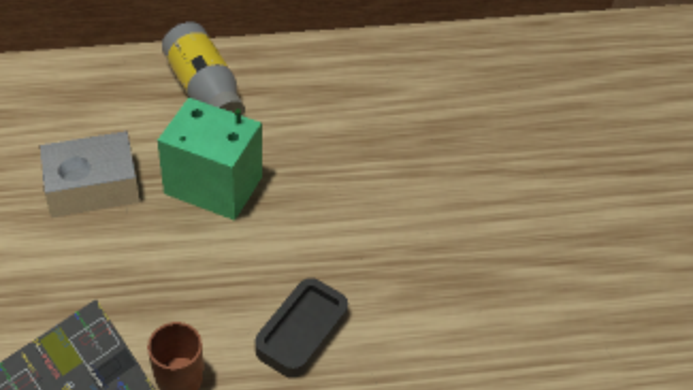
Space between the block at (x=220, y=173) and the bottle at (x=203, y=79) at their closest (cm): 2.2
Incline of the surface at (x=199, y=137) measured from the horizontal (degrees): 0
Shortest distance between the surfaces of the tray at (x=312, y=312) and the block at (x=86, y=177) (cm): 15.4
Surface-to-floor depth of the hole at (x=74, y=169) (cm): 1.4
